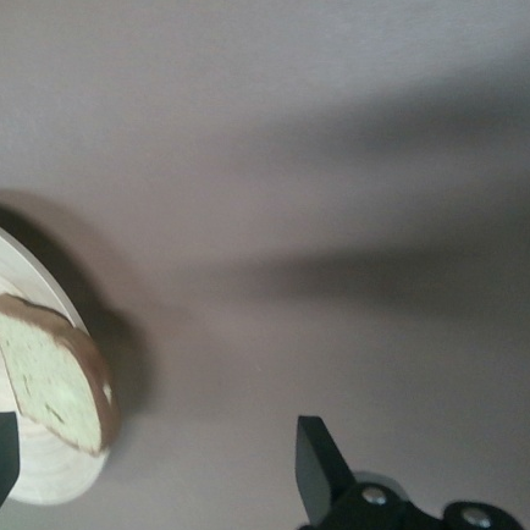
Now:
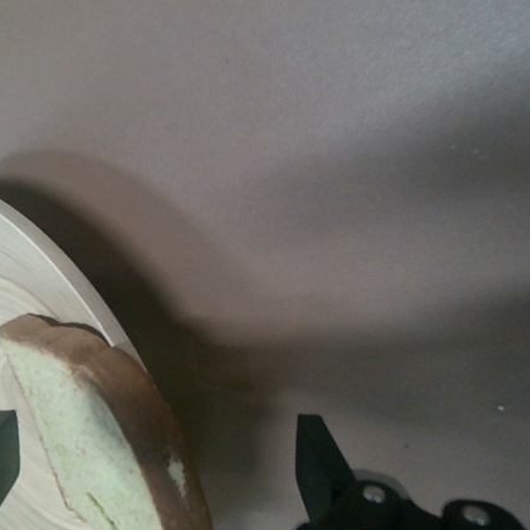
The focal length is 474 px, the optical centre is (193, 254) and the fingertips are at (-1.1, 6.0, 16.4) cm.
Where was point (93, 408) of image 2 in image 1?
[65, 360]
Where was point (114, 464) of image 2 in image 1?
[72, 388]
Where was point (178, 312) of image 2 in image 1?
[107, 304]
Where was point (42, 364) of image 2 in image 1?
[27, 332]
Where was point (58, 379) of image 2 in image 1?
[40, 342]
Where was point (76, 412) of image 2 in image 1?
[50, 360]
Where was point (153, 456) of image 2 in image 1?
[97, 384]
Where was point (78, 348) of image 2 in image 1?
[57, 327]
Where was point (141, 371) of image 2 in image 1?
[91, 342]
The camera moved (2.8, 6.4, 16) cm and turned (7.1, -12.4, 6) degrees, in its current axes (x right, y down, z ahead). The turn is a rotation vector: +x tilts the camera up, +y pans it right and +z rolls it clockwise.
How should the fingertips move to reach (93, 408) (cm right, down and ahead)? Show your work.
In image 1: (65, 360)
Lens distortion: small
Corrected for the turn = (65, 360) rotated by (-7.1, 12.4, -6) degrees = (183, 427)
Disparity in x = 183 − 93 = 90 px
Pixels from centre = 183 − 193 = -10 px
Depth = (focal length × move right − pixels from centre × move ahead) / disparity = (474 × 2.8 − (-10) × 16) / 90 = (1327.2 − (-160)) / 90 = 1487.2 / 90 = 16.5 cm
Right of the camera = (x − centre x) × depth / focal length = (93 − 193) × 16.5 / 474 = -3.5 cm
Down from the camera = (y − centre y) × depth / focal length = (408 − 254) × 16.5 / 474 = 5.4 cm
From the fingertips = (right, down, depth) − fingertips = (-3.5, 5.4, 16.5) − (-1.1, 6.0, 16.4) = (-2.4, -0.6, 0.1) cm
If I closed now, would that point be between the fingertips? maybe
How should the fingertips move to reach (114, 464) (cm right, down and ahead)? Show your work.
In image 1: (72, 388)
Lens distortion: small
Corrected for the turn = (72, 388) rotated by (-7.1, 12.4, -6) degrees = (192, 456)
Disparity in x = 192 − 114 = 78 px
Pixels from centre = 192 − 193 = -1 px
Depth = (focal length × move right − pixels from centre × move ahead) / disparity = (474 × 2.8 − (-1) × 16) / 78 = (1327.2 − (-16)) / 78 = 1343.2 / 78 = 17.2 cm
Right of the camera = (x − centre x) × depth / focal length = (114 − 193) × 17.2 / 474 = -2.9 cm
Down from the camera = (y − centre y) × depth / focal length = (464 − 254) × 17.2 / 474 = 7.6 cm
From the fingertips = (right, down, depth) − fingertips = (-2.9, 7.6, 17.2) − (-1.1, 6.0, 16.4) = (-1.8, 1.6, 0.8) cm
If I closed now, would that point be between the fingertips? no
